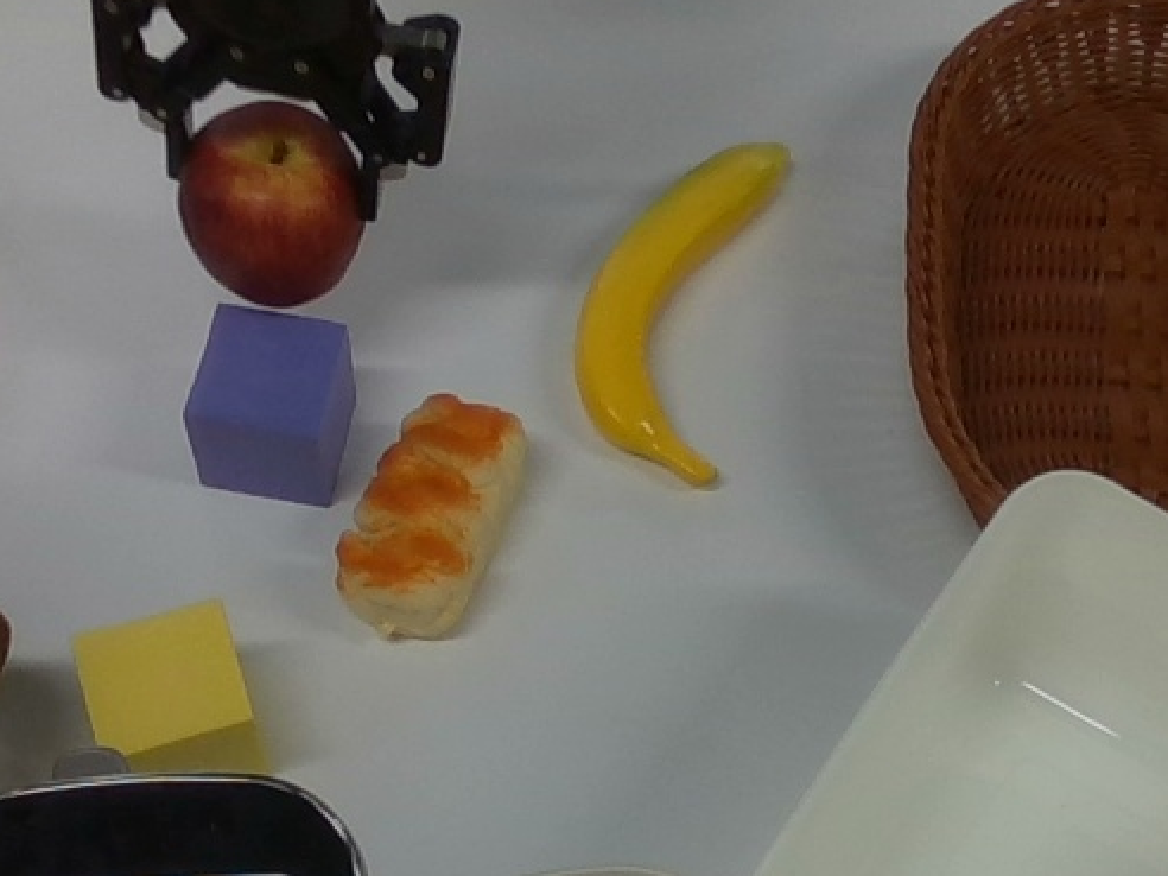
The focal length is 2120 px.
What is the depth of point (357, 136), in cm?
87.6
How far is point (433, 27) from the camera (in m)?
0.840
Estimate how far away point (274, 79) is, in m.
0.854
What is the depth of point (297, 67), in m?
0.835
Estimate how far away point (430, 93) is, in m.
0.848
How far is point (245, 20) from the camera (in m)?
0.791
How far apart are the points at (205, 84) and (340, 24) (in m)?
0.076
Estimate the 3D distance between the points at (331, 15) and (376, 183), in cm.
11.7
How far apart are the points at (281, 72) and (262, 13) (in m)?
0.064
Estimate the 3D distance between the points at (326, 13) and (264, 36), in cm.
2.5
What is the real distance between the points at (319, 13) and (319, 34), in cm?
1.1
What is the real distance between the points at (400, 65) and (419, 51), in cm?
1.4
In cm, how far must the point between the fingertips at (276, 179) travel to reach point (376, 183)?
4.9
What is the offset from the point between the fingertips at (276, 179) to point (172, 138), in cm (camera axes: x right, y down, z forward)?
-4.0, -0.9, -3.0
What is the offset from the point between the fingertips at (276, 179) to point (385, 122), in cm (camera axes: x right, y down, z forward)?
5.2, -1.3, -4.1
